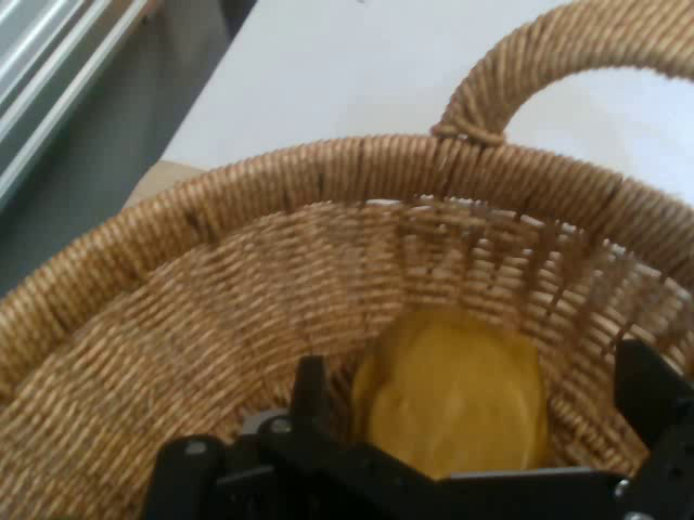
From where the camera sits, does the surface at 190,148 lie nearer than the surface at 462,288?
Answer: no
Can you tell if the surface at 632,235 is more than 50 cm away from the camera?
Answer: no
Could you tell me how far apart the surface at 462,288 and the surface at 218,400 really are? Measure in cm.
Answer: Best guess: 9.0 cm.
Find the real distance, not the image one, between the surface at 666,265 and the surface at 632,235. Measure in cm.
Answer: approx 1.3 cm
